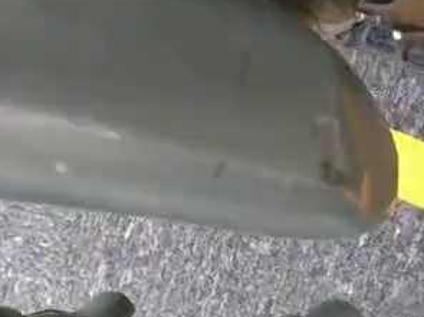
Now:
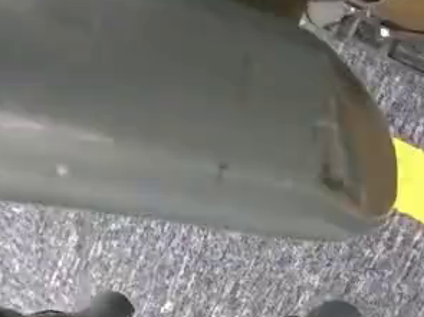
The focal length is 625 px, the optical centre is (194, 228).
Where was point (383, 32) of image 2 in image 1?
[395, 35]
